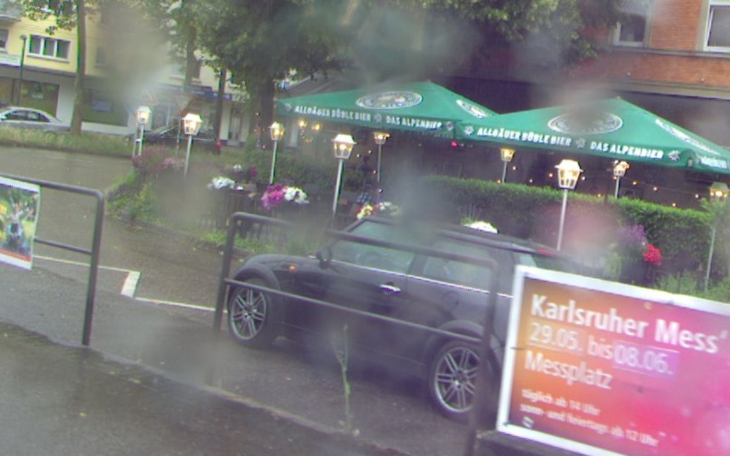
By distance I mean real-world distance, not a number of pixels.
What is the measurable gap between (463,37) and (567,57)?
9.37 ft

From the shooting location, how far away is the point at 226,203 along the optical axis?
679 inches

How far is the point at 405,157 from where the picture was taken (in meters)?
24.9

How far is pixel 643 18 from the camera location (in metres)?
31.7

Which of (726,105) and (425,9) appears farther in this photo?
(726,105)

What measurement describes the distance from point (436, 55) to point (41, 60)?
39.8 m

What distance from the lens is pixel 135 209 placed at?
19075 millimetres

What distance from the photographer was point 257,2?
24.7m

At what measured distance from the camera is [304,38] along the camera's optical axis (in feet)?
72.1

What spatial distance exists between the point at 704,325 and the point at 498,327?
17.6ft

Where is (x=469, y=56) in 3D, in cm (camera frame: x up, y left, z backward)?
(470, -299, -2529)

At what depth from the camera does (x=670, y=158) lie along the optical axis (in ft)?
41.1

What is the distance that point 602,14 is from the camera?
24.2 metres

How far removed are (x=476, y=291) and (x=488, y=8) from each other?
41.7 feet

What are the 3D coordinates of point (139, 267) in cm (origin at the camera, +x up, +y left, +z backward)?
(-52, 304, -1313)

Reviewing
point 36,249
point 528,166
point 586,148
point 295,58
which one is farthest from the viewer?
point 528,166

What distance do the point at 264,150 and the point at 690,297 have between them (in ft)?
62.0

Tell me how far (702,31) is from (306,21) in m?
11.4

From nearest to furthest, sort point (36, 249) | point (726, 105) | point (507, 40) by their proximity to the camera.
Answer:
point (36, 249) < point (507, 40) < point (726, 105)

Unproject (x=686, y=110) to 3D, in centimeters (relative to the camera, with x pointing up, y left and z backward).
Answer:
(318, -906, -2413)

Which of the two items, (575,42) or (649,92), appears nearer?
(575,42)

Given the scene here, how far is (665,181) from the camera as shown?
82.6 ft
